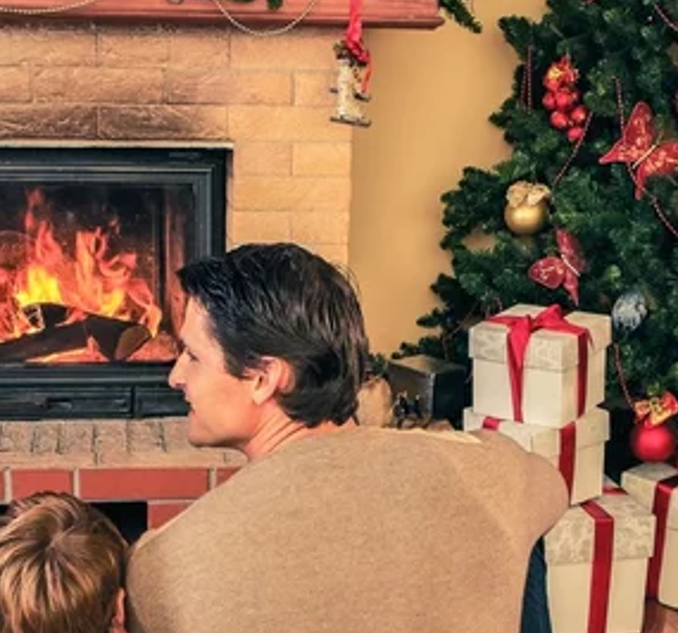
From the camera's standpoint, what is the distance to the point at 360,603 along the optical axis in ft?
5.34

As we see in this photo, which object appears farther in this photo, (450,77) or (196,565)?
(450,77)

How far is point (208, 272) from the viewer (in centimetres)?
180

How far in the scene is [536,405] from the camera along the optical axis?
3.13 metres

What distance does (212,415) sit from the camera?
1.79 metres

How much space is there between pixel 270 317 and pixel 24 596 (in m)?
0.43

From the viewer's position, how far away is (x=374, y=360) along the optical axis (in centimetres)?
348

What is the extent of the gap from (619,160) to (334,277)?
1.67 m

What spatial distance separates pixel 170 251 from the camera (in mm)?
3477

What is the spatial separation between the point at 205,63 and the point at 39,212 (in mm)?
524

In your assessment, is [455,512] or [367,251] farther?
[367,251]

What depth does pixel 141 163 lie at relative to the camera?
334 centimetres

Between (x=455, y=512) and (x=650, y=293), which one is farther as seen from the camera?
(x=650, y=293)

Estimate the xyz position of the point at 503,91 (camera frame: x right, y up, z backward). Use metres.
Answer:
(0.41, 0.56, -3.79)

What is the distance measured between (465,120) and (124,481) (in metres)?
1.32

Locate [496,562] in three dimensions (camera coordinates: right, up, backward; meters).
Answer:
(0.18, -0.29, -1.71)

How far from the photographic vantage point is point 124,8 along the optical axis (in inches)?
121

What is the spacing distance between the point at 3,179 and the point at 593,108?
1328mm

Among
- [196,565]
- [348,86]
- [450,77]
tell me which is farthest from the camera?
[450,77]

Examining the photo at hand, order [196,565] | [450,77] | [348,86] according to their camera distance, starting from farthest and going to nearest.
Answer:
[450,77], [348,86], [196,565]

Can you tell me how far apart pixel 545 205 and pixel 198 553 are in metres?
2.03

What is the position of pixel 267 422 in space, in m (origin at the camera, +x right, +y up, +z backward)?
(-0.09, -0.13, -1.79)

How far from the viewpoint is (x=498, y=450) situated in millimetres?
1791
